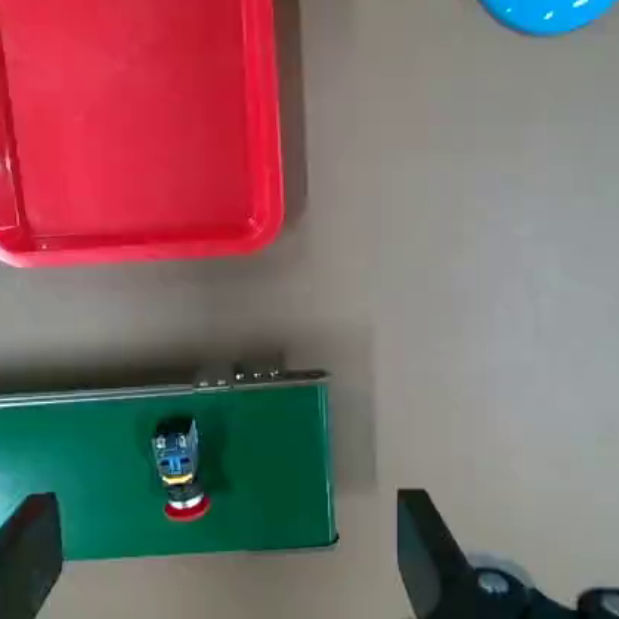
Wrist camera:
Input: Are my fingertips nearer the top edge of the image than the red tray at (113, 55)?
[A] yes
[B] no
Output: B
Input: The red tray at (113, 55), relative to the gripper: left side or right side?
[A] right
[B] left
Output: B
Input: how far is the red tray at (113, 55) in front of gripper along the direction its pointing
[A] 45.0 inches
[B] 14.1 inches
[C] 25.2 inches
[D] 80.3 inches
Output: B
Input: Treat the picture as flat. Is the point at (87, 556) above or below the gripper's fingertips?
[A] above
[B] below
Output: B
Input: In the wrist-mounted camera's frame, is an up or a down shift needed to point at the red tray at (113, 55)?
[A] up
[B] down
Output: A
